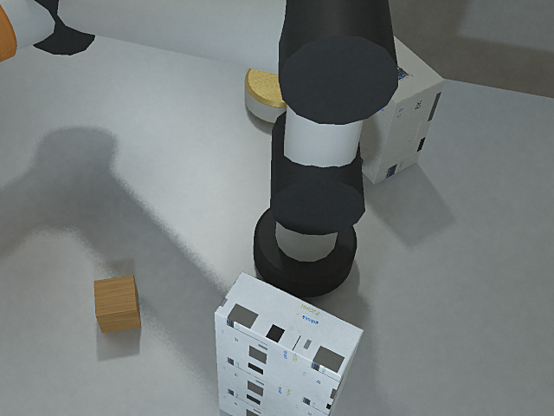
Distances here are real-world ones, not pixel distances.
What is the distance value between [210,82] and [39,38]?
23.7 cm

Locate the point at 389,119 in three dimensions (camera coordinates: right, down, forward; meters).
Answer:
(0.111, -0.087, 0.641)

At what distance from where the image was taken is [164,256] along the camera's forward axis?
0.65m

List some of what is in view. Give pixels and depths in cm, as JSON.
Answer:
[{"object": "box", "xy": [280, 353], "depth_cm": 41.5}, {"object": "cube", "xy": [117, 303], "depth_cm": 57.7}]

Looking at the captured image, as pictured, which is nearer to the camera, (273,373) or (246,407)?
(273,373)

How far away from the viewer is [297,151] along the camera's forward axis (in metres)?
0.50

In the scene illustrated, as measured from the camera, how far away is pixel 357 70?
408mm

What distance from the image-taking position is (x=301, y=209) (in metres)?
0.53

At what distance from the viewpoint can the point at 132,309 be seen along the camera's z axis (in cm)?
57.5

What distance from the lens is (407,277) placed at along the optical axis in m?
0.65

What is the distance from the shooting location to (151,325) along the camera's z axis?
60.6 centimetres

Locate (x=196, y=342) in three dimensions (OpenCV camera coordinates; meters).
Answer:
(-0.074, 0.124, 0.598)

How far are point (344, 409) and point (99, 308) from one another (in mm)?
232

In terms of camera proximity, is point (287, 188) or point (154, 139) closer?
point (287, 188)

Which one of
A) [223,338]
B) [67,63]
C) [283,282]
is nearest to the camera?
[223,338]

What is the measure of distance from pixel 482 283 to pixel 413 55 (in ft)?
0.79

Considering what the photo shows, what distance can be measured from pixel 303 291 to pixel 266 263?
0.147ft

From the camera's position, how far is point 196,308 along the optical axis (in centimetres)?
61.9
